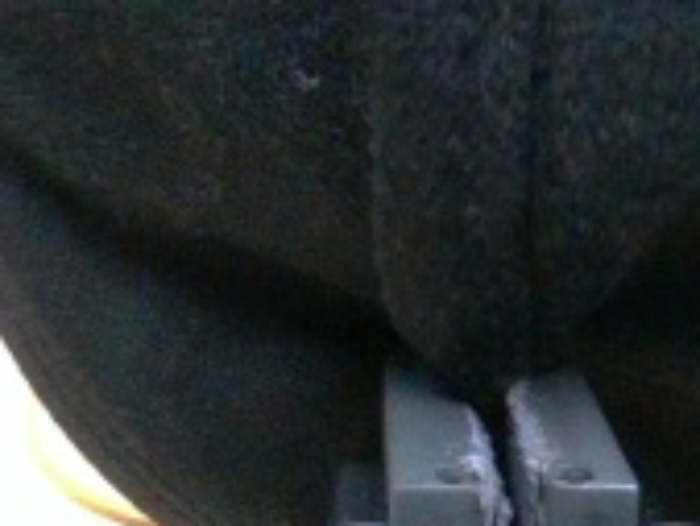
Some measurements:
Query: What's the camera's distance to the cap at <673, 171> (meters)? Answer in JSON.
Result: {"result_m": 0.081}
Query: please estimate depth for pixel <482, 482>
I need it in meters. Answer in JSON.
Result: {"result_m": 0.078}
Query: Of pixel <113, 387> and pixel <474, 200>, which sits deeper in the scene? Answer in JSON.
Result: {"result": "pixel <113, 387>"}
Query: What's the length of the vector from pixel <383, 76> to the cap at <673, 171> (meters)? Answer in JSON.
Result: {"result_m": 0.028}
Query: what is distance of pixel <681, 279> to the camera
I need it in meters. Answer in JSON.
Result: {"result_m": 0.093}
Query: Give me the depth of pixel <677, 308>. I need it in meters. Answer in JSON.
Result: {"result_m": 0.094}
